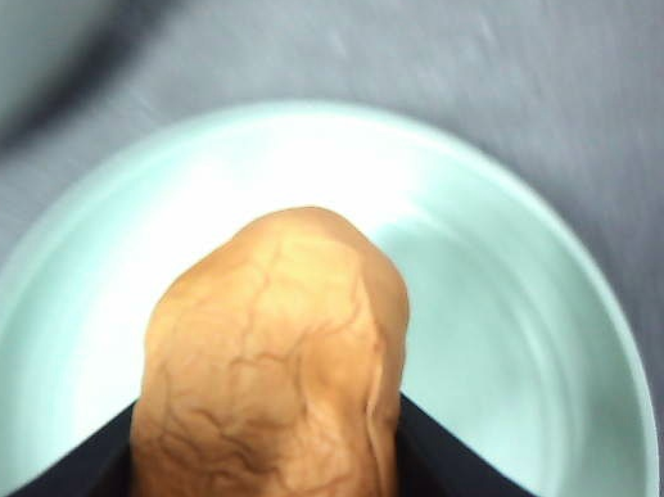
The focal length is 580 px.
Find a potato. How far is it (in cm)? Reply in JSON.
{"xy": [262, 444], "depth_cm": 7.9}
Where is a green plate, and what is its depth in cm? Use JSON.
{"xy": [525, 365], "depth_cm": 16.7}
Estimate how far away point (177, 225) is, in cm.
20.3
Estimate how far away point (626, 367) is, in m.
0.145
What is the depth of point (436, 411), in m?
0.172
